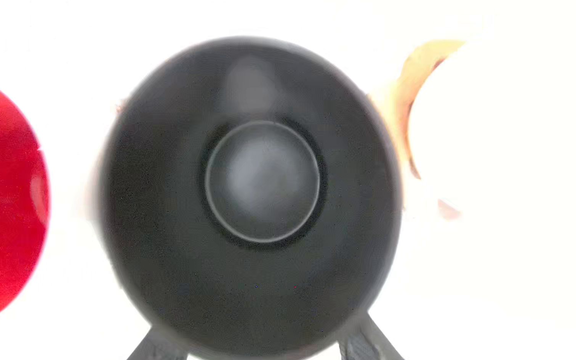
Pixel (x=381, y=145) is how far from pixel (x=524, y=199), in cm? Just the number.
16.0
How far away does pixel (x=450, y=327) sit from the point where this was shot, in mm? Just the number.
178
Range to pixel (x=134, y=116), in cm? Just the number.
6.8
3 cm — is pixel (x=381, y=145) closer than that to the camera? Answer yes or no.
no
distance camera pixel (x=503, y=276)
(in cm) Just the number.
17.8
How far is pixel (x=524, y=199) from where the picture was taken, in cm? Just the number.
17.6
